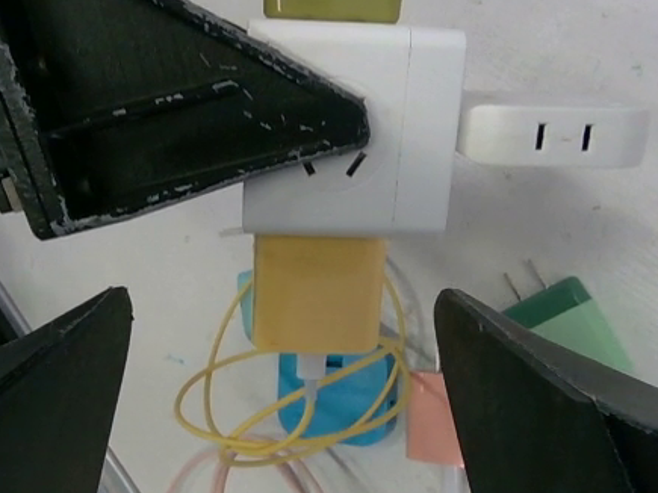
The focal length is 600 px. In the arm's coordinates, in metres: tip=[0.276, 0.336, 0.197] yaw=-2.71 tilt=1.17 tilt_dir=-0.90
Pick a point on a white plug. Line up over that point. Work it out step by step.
White plug: pixel (515, 130)
Spot straight below the gripper: (349, 316)
Error right in the picture ≈ 0.054 m
Error up in the picture ≈ 0.047 m
Picture right, in the arm's axes = (cos(yaw), sin(yaw)) = (cos(-2.71), sin(-2.71)) = (-0.908, -0.418)
Picture up, in the arm's axes = (-sin(yaw), cos(yaw)) = (0.418, -0.908)
Move = error right × picture right + error up × picture up = 0.054 × (-0.908, -0.418) + 0.047 × (0.418, -0.908) = (-0.029, -0.065) m
Goal = tip + move = (0.276, 0.336) + (-0.029, -0.065) = (0.247, 0.271) m
Length of the move = √((-0.029)² + (-0.065)²) = 0.071 m
Lined up to begin with (within 0.02 m)? 0.071 ≥ 0.02, so no
